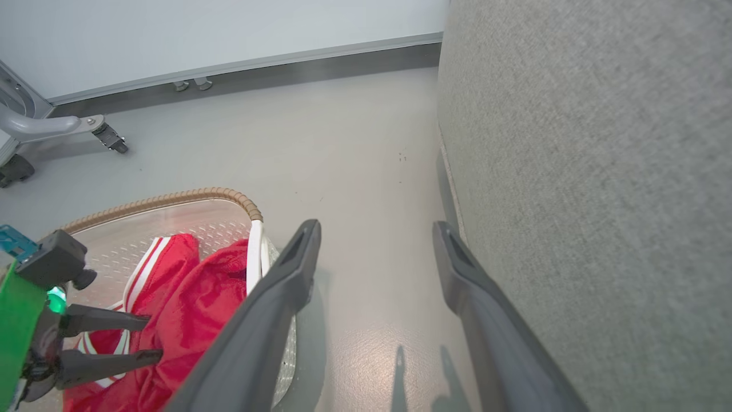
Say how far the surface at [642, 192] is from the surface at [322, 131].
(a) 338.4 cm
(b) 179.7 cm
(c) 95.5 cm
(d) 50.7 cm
d
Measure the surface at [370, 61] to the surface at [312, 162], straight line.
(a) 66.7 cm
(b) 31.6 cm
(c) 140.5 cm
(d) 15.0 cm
b
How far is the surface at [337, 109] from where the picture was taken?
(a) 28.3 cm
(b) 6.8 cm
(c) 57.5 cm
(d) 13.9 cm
c
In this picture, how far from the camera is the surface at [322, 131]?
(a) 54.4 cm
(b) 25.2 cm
a
